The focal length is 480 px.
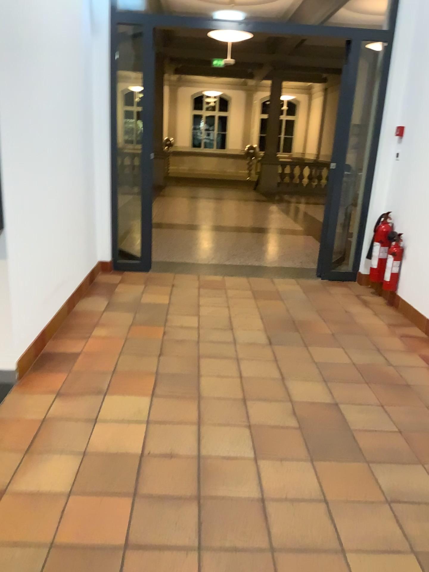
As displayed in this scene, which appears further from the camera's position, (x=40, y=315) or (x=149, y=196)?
(x=149, y=196)

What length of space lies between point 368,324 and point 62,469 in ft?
8.72

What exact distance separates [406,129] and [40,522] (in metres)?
4.06

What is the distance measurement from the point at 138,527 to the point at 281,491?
59 centimetres

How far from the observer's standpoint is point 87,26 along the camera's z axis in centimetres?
387

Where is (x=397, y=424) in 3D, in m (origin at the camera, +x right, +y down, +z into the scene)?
(0.94, 0.74, 2.43)

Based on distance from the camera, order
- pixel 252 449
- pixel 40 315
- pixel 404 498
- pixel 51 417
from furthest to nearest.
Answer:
pixel 40 315 → pixel 51 417 → pixel 252 449 → pixel 404 498

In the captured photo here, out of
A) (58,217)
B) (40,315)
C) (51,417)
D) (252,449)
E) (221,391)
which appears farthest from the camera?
(58,217)

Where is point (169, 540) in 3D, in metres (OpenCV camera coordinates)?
(-0.15, 0.91, 1.66)

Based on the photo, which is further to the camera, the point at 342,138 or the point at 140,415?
the point at 342,138

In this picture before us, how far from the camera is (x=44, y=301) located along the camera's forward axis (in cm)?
309

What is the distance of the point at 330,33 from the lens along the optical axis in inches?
169

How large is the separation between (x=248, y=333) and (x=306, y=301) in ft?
3.24

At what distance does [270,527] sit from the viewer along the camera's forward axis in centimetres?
174

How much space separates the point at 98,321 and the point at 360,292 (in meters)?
2.50

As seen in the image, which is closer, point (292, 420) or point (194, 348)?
point (292, 420)

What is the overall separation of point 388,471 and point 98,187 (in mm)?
3490

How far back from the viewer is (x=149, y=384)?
269 centimetres

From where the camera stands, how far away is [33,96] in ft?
8.85

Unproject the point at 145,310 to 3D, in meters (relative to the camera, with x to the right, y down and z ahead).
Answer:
(-0.55, 0.25, 3.82)

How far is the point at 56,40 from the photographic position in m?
3.09

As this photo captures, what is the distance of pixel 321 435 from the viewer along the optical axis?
231cm

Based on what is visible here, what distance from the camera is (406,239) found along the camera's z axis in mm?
4141
